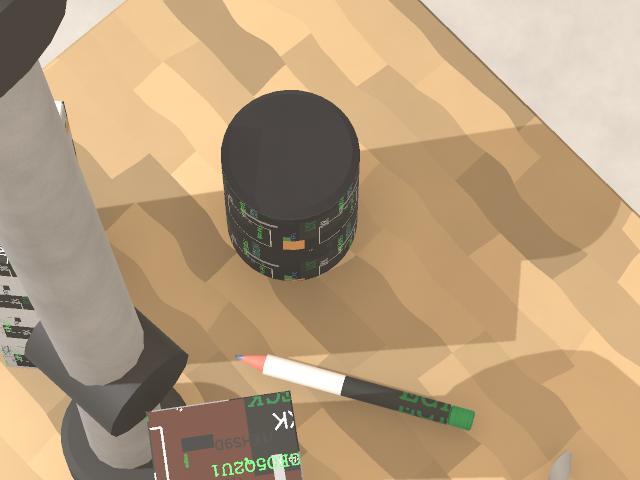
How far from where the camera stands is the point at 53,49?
254.6cm

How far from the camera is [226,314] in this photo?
4.807 feet

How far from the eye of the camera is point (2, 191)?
96.5 cm

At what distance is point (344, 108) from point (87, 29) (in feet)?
3.549

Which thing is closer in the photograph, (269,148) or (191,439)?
(191,439)

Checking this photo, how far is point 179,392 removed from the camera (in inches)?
57.07

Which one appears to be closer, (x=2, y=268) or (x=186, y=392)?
(x=2, y=268)

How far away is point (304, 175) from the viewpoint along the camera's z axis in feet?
4.512

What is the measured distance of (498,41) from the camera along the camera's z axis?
2.549 meters

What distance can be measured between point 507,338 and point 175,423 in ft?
0.933

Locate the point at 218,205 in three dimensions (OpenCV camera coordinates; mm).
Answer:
(-58, -20, 1487)

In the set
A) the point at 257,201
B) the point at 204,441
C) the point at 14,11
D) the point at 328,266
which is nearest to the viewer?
the point at 14,11

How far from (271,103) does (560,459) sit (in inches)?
9.94

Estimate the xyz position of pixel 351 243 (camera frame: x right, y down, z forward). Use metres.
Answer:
(0.018, 0.002, 1.472)

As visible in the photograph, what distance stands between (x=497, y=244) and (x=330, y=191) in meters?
0.146

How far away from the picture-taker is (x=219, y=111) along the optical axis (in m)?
1.506

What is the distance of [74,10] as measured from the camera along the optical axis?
2.560 m
